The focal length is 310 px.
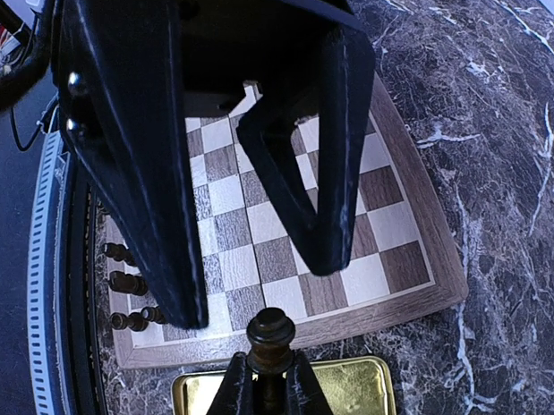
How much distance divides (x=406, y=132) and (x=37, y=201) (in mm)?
446

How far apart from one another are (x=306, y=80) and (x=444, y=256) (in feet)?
0.535

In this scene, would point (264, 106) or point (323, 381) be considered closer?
point (264, 106)

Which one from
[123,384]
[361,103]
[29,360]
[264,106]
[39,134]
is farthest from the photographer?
[39,134]

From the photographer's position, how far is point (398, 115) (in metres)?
0.234

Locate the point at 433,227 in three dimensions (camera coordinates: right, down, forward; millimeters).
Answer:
(113, 14, 201)

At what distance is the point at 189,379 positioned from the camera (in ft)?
0.732

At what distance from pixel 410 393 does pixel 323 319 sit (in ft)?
0.324

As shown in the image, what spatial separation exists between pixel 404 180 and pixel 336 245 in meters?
0.153

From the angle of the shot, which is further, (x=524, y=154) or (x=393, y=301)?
(x=524, y=154)

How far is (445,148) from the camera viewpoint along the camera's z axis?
25.3 cm

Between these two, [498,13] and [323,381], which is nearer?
[323,381]

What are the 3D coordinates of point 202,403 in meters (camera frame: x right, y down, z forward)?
(-0.061, 0.164, 0.214)

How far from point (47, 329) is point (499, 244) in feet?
1.537

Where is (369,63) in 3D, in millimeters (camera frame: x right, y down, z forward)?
(31, -48, 91)

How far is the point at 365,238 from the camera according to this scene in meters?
0.211

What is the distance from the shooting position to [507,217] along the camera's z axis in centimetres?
22.0

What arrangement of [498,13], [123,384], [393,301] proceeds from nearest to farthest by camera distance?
1. [393,301]
2. [123,384]
3. [498,13]

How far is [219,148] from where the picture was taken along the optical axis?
0.265 m

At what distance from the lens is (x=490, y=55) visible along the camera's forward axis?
27.7cm

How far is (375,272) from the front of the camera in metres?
0.202

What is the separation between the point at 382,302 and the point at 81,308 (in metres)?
0.291

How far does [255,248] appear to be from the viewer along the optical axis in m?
0.228
